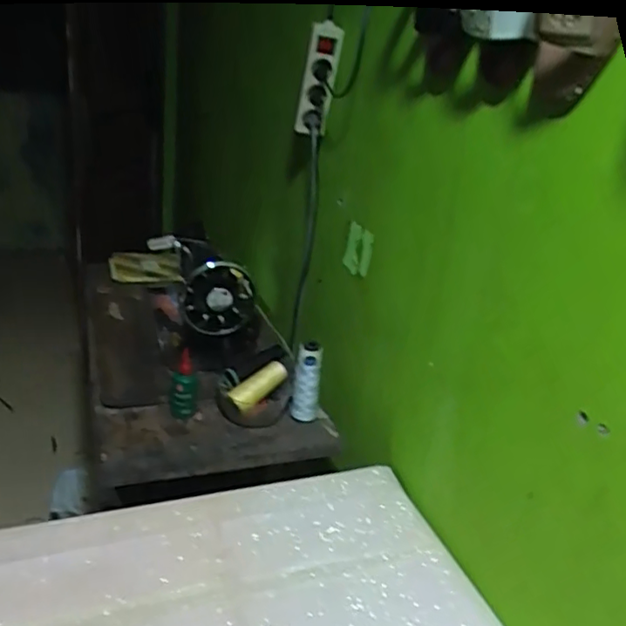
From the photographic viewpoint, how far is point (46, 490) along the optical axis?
169.8cm

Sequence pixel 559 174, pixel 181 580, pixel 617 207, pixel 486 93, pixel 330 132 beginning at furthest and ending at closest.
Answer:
pixel 330 132 > pixel 181 580 > pixel 486 93 > pixel 559 174 > pixel 617 207

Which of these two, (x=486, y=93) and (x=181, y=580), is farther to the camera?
(x=181, y=580)

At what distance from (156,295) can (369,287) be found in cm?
55.4

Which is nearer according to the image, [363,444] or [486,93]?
[486,93]

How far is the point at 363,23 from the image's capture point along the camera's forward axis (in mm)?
803

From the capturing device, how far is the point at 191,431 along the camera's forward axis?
950 millimetres

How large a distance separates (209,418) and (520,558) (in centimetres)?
52.2

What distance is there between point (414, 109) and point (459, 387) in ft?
1.183

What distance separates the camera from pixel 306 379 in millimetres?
973

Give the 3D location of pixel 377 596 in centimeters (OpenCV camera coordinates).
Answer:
(7.5, 33.4, 70.0)

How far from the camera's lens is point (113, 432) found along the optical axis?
94.3cm

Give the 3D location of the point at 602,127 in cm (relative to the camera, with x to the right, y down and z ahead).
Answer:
(24.2, -15.5, 49.9)

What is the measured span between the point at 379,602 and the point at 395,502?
0.530ft

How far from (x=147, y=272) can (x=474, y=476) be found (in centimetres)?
99.0

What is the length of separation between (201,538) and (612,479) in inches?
18.99

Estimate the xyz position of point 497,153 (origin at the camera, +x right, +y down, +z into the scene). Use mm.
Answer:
(195, -169, 629)

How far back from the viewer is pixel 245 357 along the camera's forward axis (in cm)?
111.5

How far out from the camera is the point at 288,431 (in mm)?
995

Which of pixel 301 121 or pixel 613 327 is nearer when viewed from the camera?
pixel 613 327

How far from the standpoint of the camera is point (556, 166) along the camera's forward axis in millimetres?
557

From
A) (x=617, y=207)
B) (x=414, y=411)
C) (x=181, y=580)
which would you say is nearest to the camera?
(x=617, y=207)

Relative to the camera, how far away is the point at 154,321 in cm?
125.6
